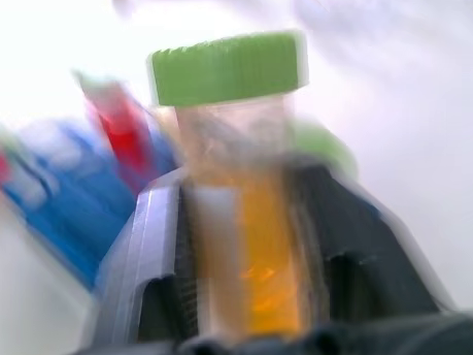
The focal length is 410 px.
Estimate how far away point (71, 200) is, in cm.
26.0
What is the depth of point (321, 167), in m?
0.083
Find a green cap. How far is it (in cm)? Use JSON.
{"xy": [249, 66], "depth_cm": 7.6}
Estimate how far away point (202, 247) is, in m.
0.088
